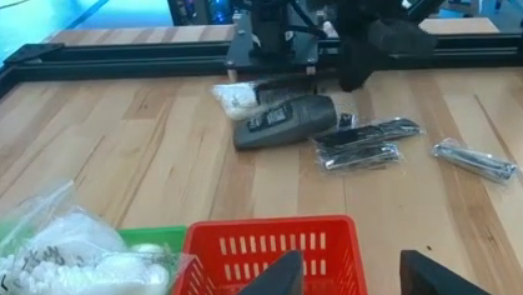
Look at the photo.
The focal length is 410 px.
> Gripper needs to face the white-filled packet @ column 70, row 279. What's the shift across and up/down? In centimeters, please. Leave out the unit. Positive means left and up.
(14.6, -6.2)
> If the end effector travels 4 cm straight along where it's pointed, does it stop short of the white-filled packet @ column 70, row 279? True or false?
True.
